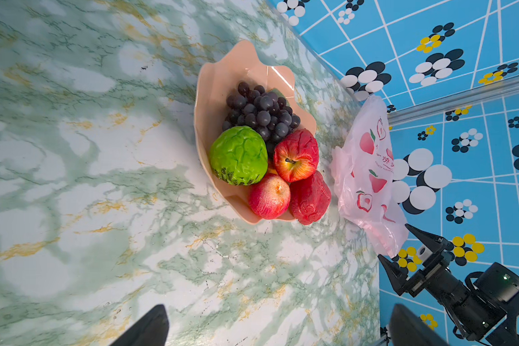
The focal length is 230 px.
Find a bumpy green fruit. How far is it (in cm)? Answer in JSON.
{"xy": [237, 152], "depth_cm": 26.7}
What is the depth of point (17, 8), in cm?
20.6
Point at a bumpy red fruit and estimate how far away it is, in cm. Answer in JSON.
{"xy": [309, 190], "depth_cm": 34.3}
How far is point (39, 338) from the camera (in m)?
0.200
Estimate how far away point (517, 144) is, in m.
0.648
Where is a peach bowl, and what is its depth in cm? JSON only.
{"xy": [240, 66], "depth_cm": 33.7}
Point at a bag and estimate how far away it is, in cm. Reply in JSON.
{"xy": [364, 161], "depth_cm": 58.7}
